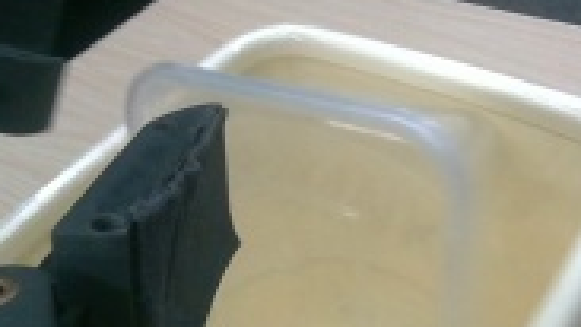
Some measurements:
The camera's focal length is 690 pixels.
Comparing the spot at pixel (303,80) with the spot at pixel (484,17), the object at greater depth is the spot at pixel (484,17).
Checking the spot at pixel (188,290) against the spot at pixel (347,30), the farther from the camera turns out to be the spot at pixel (347,30).
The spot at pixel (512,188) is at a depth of 9 inches.
